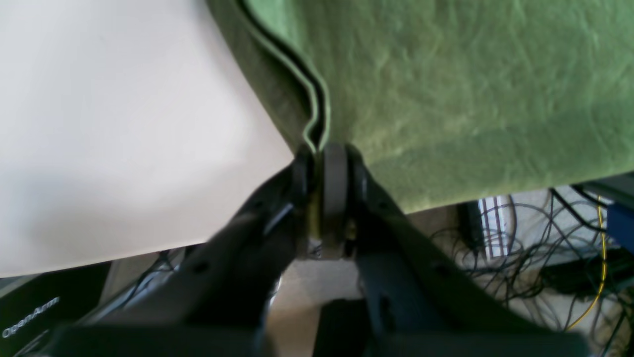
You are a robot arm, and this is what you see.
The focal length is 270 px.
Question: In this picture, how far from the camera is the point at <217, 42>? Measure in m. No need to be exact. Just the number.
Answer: 0.13

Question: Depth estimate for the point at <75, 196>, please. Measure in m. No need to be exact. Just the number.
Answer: 0.17

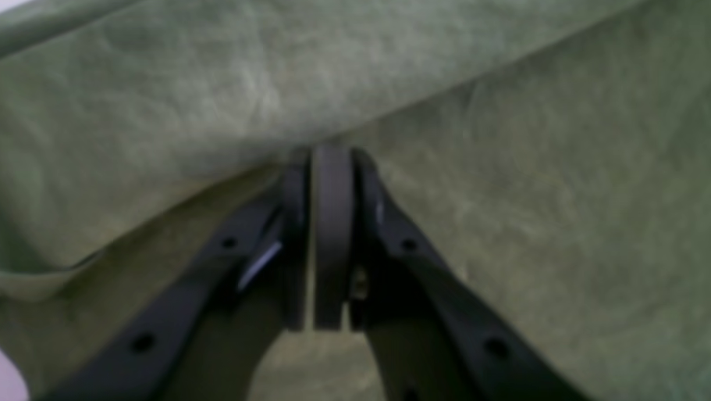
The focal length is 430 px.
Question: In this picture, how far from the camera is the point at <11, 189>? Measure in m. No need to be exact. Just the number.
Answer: 0.12

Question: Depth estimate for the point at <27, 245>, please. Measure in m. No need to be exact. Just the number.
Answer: 0.12

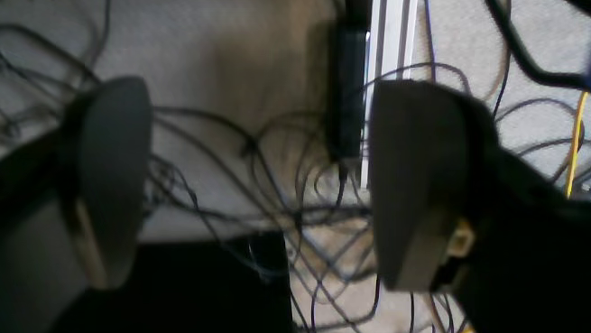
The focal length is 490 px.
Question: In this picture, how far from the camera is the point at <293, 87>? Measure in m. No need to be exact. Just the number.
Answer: 0.39

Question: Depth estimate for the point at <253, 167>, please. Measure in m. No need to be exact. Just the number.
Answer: 0.41

